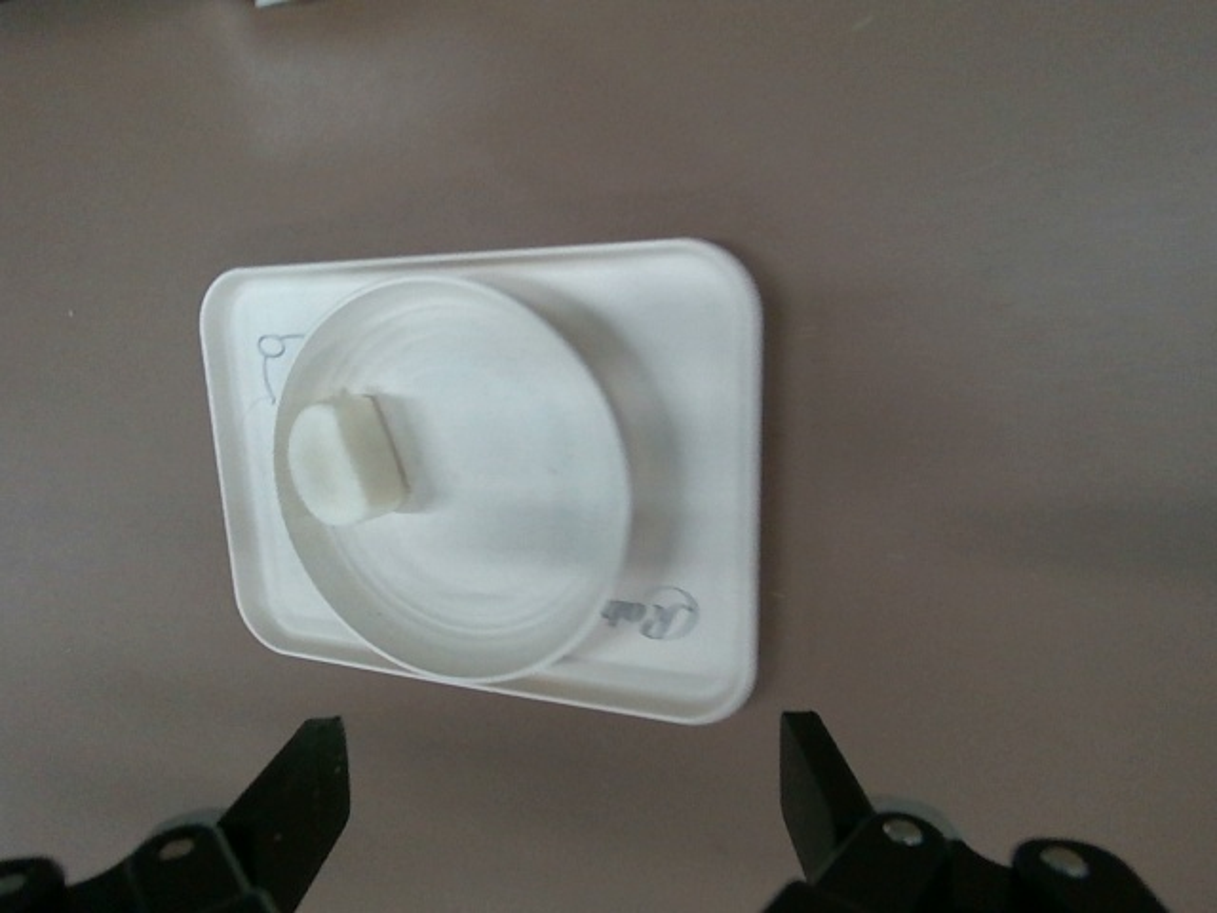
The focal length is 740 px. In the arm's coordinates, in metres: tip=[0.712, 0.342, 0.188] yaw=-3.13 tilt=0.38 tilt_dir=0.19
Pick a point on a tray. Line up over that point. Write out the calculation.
Tray: pixel (714, 476)
Going straight down, the gripper lands at: (733, 524)
Offset right in the picture: about -0.010 m
Offset up in the picture: about 0.021 m
Picture right, in the arm's axes = (cos(yaw), sin(yaw)) = (cos(-3.13), sin(-3.13)) = (-1.000, -0.012)
Picture up, in the arm's axes = (-sin(yaw), cos(yaw)) = (0.012, -1.000)
Move = offset right * picture right + offset up * picture up = -0.010 * (-1.000, -0.012) + 0.021 * (0.012, -1.000) = (0.010, -0.021) m
Goal = tip + move = (0.712, 0.342) + (0.010, -0.021) = (0.722, 0.321) m
Distance to move = sqrt(0.010^2 + (-0.021)^2) = 0.023 m
Lined up to begin with (within 0.02 m)? 0.023 >= 0.02, so no
